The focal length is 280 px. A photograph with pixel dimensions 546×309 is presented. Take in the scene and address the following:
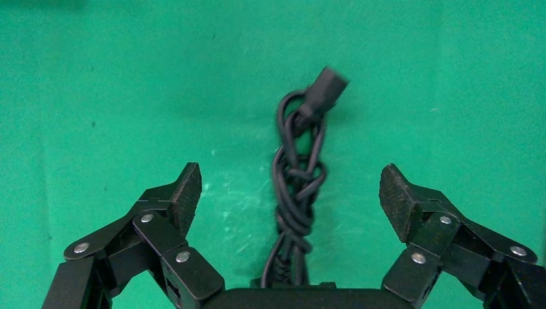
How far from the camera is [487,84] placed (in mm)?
239

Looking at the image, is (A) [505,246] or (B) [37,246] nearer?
(A) [505,246]

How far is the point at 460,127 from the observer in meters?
0.242

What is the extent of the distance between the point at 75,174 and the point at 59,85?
7.6 centimetres

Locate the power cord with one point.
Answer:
(297, 187)

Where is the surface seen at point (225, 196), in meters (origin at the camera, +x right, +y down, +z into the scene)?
(-0.042, 0.033, 0.245)

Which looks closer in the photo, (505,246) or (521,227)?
(505,246)

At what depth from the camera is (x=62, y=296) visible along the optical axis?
0.073 m

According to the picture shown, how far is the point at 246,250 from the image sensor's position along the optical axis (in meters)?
0.251

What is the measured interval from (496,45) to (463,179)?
117mm

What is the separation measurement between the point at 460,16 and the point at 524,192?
0.166 m

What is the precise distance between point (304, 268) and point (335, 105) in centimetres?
14.1

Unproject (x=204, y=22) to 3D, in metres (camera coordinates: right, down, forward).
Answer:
(-0.057, -0.110, 0.228)

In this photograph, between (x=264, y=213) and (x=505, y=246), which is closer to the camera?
(x=505, y=246)

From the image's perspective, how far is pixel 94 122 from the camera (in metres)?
0.236

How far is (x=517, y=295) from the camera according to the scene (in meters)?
0.080

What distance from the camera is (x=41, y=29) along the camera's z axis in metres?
0.226

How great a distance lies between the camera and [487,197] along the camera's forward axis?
0.820 feet
